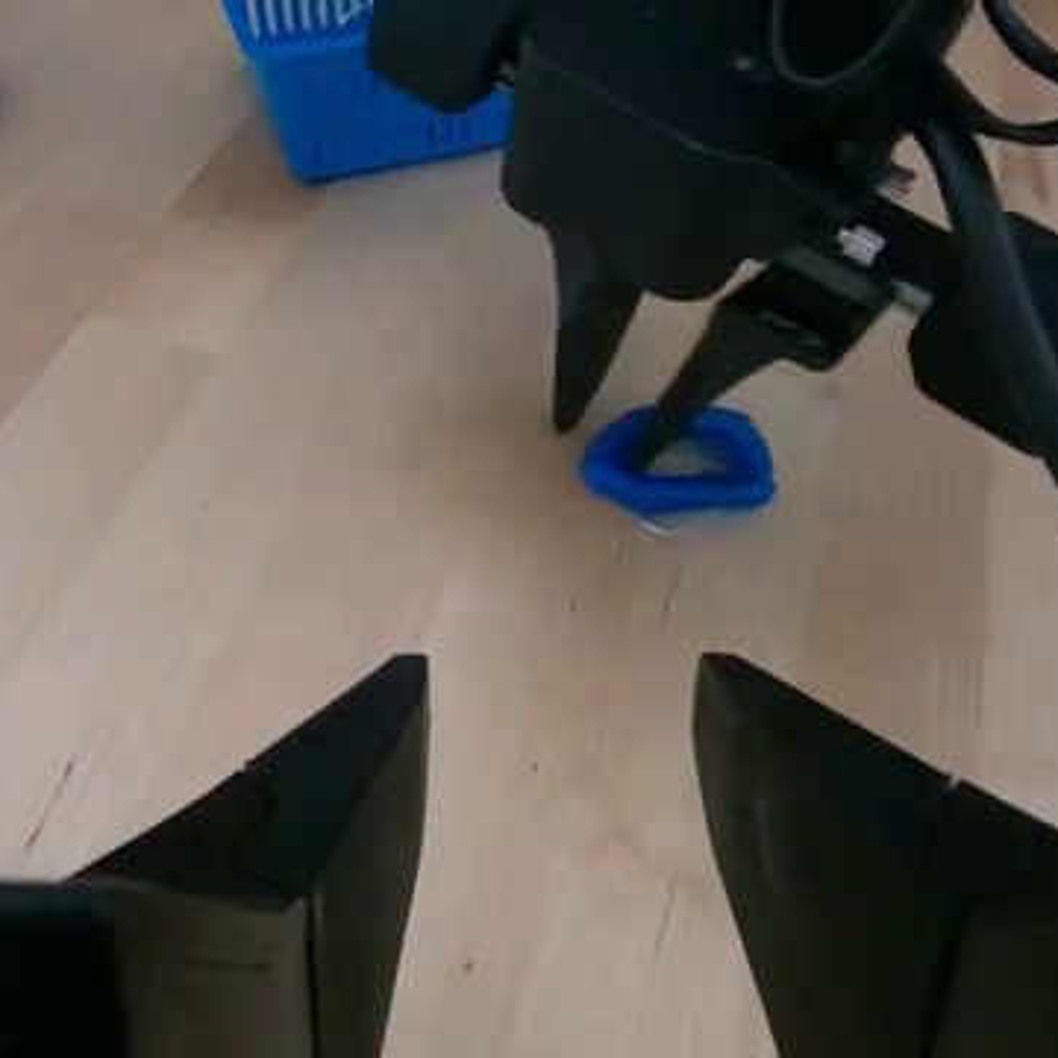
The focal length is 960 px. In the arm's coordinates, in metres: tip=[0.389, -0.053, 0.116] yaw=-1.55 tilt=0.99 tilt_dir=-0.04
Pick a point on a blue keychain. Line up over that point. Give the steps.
Blue keychain: pixel (733, 486)
Where the gripper would land: (454, 955)
Offset right in the picture ≈ 0.078 m
Offset up in the picture ≈ 0.120 m
Picture right, in the arm's axes = (cos(yaw), sin(yaw)) = (cos(-1.55), sin(-1.55)) = (0.021, -1.000)
Picture up, in the arm's axes = (-sin(yaw), cos(yaw)) = (1.000, 0.021)
Move = offset right × picture right + offset up × picture up = 0.078 × (0.021, -1.000) + 0.120 × (1.000, 0.021) = (0.122, -0.075) m
New position = tip + move = (0.389, -0.053) + (0.122, -0.075) = (0.511, -0.128) m
Length of the move = √(0.122² + (-0.075)²) = 0.143 m
Already lined up (within 0.02 m)? 0.143 ≥ 0.02, so no
